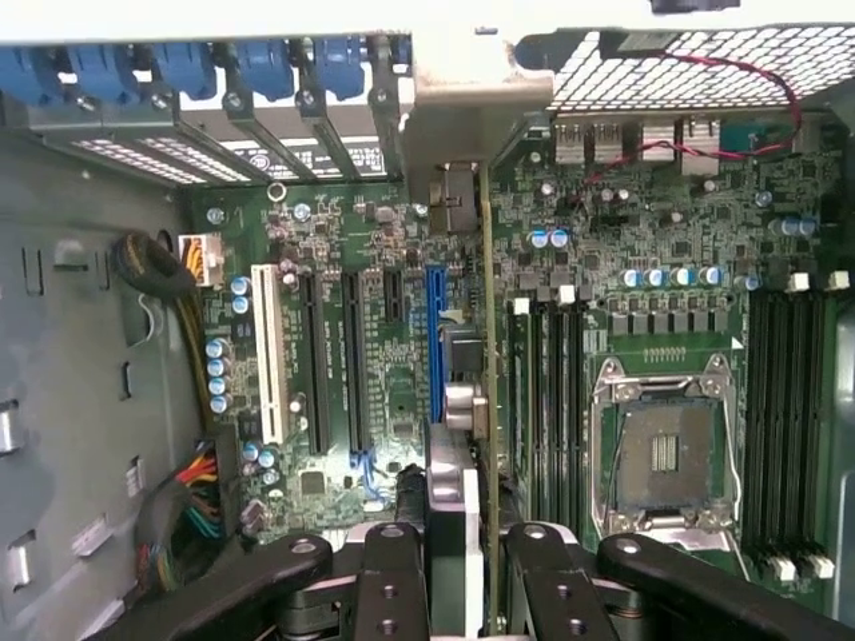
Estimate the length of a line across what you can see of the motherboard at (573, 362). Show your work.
Real span: about 31.6 cm
Edges: (208, 344), (829, 376)
Apparent span = sqrt((829 - 208)^2 + (376 - 344)^2) = 622 px
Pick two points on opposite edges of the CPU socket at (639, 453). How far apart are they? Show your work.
Real span: about 7.5 cm
Edges: (588, 455), (733, 451)
Apparent span = sqrt((733 - 588)^2 + (455 - 451)^2) = 145 px
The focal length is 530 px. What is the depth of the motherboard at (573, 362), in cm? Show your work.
Depth = focal length * real span / apparent span = 530 * 31.6 / 622 = 26.9 cm
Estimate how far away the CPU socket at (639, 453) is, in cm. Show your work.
Depth = focal length * real span / apparent span = 530 * 7.5 / 145 = 27.4 cm
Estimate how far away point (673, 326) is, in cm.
26.1
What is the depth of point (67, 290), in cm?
17.0
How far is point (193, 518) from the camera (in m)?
0.230
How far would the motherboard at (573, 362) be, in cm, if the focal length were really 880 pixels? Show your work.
Depth = focal length * real span / apparent span = 880 * 31.6 / 622 = 44.7 cm
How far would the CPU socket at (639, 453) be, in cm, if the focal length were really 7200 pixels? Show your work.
Depth = focal length * real span / apparent span = 7200 * 7.5 / 145 = 372.4 cm
